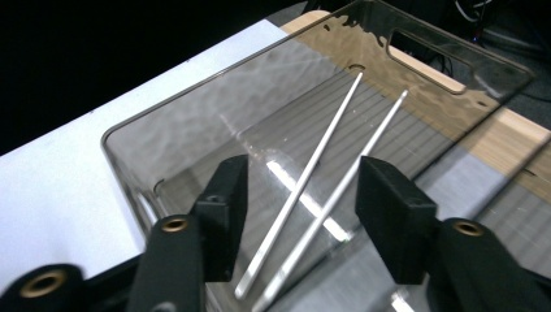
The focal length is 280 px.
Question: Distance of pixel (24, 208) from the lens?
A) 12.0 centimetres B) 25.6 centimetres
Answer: B

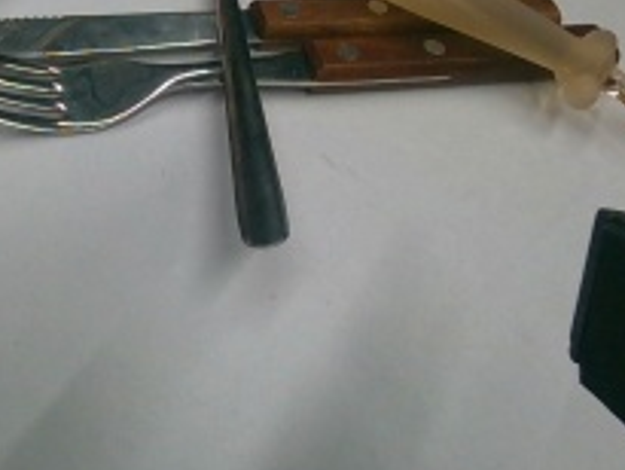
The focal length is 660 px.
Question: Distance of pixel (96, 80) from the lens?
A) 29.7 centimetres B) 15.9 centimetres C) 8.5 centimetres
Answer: B

